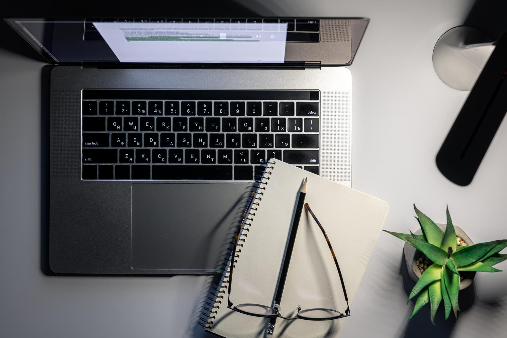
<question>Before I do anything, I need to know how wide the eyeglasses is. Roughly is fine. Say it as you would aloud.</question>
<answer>Thirteen centimetres</answer>
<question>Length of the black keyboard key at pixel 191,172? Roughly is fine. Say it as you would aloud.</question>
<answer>Nine centimetres</answer>
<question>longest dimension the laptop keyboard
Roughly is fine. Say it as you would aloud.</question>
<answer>Twenty-seven centimetres</answer>
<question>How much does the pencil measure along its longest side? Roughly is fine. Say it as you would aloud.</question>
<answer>Seventeen centimetres</answer>
